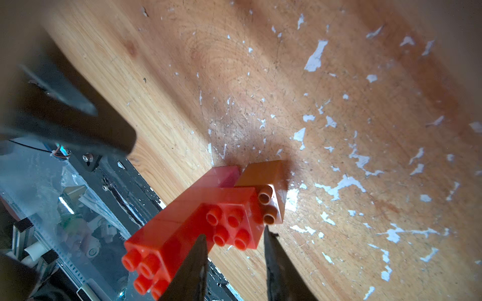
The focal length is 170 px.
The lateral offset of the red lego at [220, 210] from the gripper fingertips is 1.1cm to the left.
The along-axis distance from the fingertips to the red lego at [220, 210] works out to 1.8cm.
